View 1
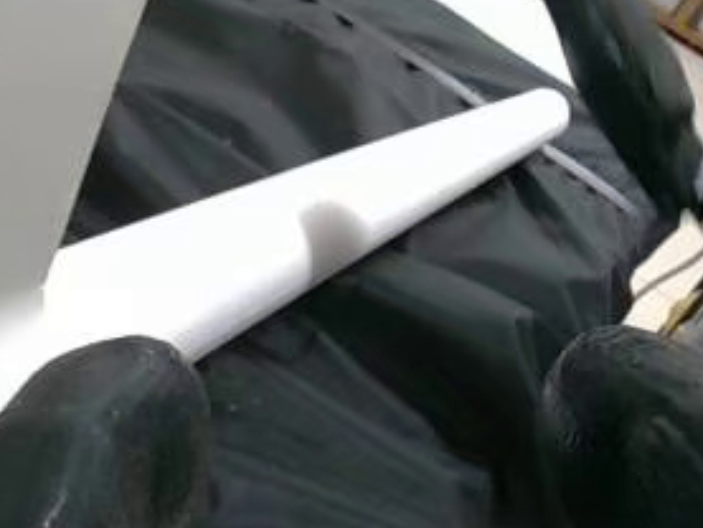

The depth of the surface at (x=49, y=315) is 170 mm.
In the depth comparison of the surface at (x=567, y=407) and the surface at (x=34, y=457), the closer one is the surface at (x=34, y=457).
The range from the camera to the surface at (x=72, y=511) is 65 mm.
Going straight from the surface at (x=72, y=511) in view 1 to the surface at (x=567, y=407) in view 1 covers 47 mm.
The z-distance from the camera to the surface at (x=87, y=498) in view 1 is 68 mm.
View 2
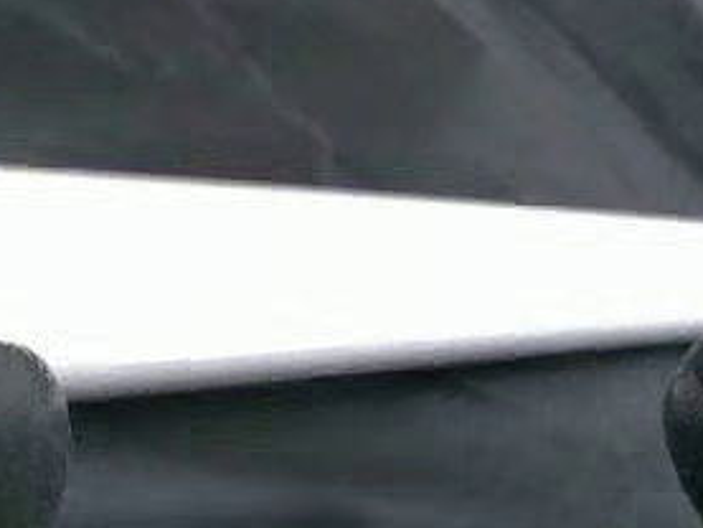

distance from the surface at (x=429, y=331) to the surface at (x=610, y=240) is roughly 54 mm
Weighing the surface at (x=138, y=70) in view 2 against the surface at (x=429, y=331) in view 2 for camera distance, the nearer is the surface at (x=429, y=331) in view 2.
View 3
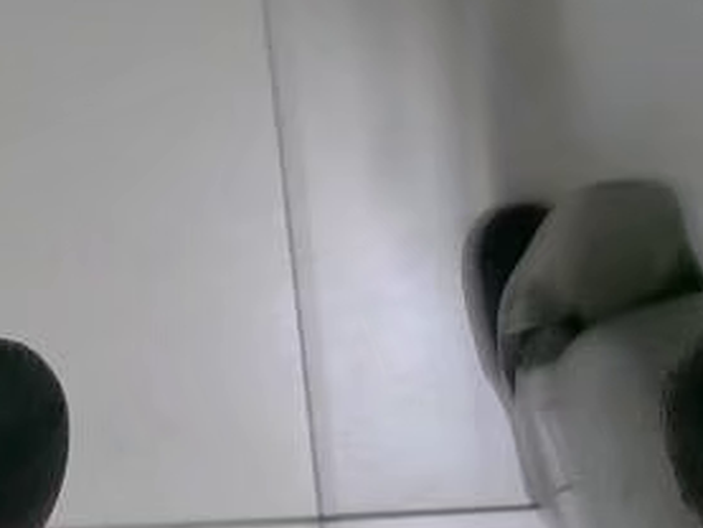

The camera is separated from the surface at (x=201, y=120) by 590 mm.
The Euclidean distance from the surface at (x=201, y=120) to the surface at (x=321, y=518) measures 260 mm.
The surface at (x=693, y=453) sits 100 mm from the camera.
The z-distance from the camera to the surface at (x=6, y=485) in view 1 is 66 mm.
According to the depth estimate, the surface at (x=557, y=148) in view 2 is 273 mm from the camera.
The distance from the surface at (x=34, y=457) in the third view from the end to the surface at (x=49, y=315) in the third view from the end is 105 mm.
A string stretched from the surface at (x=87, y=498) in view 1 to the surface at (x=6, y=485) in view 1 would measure 5 mm.
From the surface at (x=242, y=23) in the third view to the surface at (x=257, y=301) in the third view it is 159 mm.
